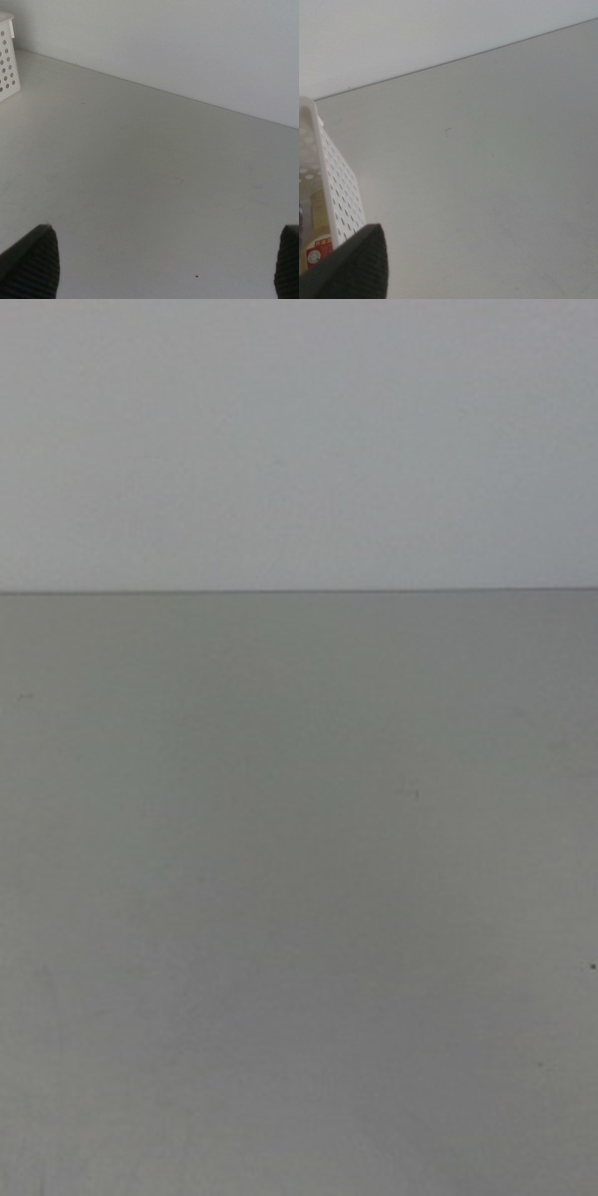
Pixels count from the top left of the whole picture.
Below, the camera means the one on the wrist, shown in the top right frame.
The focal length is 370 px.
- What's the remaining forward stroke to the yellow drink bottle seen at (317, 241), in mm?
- 227 millimeters.
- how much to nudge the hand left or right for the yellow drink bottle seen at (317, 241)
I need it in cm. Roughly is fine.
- Left by 18 centimeters.
